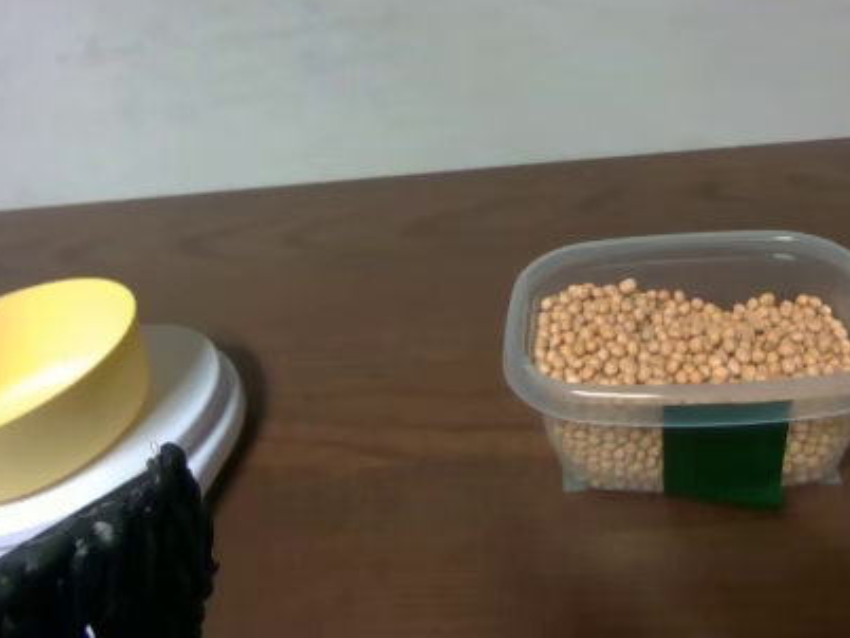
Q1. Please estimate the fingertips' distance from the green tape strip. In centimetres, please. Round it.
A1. Roughly 20 centimetres.

